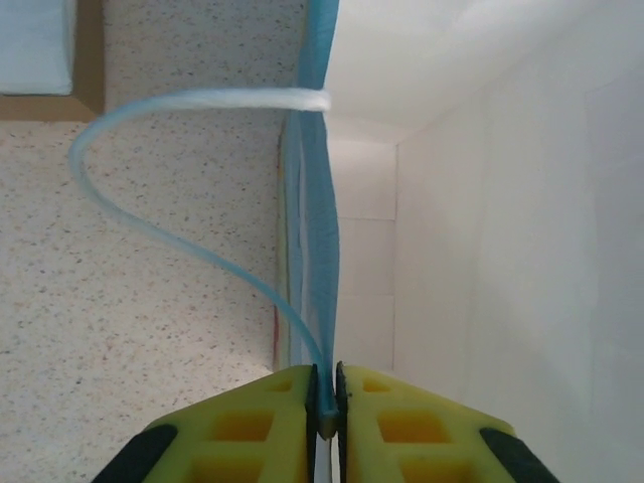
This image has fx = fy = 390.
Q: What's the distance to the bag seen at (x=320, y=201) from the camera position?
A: It's 0.104 meters away.
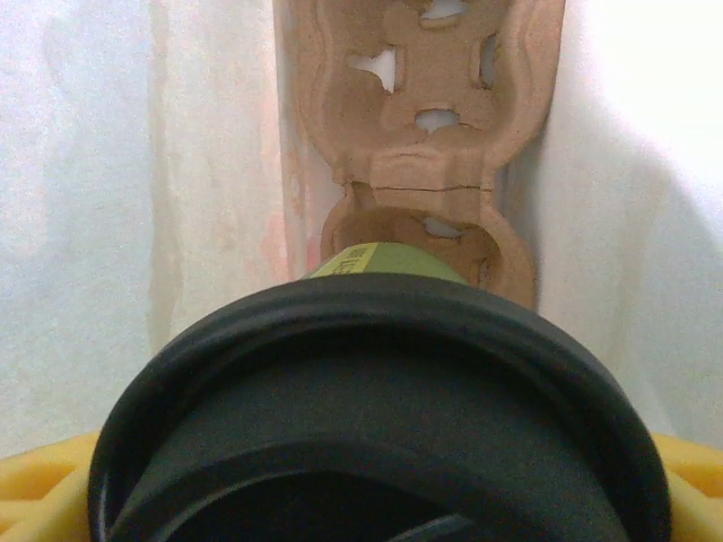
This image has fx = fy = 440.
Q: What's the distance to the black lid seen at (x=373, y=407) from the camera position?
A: It's 0.050 meters away.
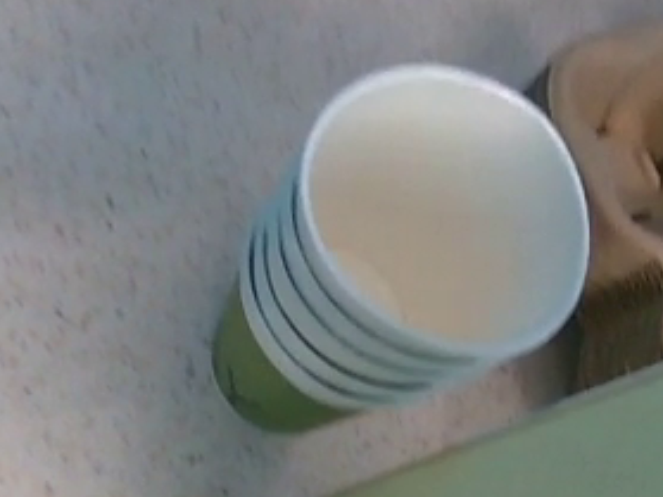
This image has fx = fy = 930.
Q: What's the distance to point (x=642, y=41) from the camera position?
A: It's 0.420 meters away.
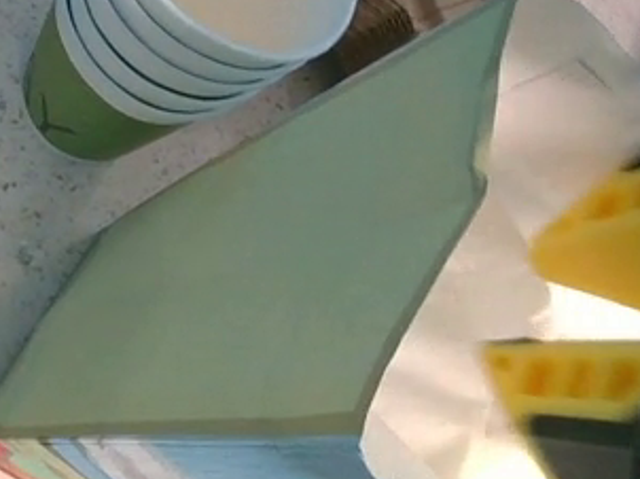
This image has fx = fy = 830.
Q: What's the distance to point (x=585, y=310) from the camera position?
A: It's 0.254 meters away.
